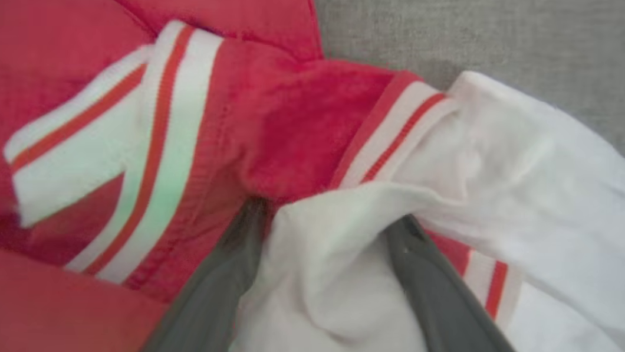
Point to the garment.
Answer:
(283, 116)

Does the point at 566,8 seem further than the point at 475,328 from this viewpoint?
Yes

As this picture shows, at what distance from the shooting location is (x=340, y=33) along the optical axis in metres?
0.110

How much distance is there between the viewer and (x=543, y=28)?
0.097m

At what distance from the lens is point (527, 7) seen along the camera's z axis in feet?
0.320

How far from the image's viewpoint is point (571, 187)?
9.0 cm

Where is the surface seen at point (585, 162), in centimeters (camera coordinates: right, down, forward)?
(9.1, -0.4, 8.9)

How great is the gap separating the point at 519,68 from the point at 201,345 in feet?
0.425

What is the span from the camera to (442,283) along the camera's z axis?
6.9 centimetres

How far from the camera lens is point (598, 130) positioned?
0.097 metres

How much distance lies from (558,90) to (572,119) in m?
0.016

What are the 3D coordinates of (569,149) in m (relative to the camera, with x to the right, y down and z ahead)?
(0.085, -0.009, 0.089)

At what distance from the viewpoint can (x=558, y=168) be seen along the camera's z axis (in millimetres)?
89

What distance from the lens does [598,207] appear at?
9.0 cm

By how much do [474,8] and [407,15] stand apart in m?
0.025

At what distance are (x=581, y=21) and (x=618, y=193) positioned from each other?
64 mm
